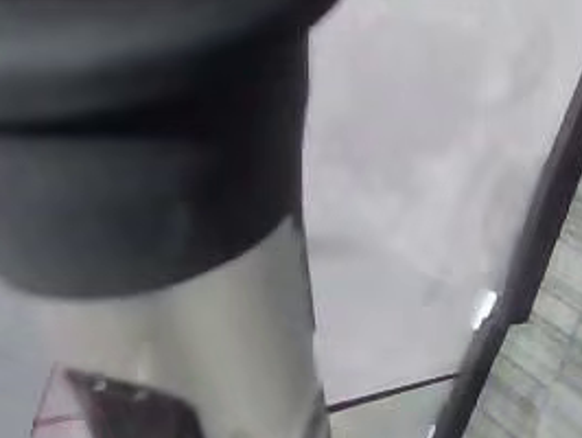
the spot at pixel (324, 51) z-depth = 396 millimetres
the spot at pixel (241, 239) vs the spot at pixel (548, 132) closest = The spot at pixel (241, 239)
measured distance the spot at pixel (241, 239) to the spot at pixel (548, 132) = 579 millimetres
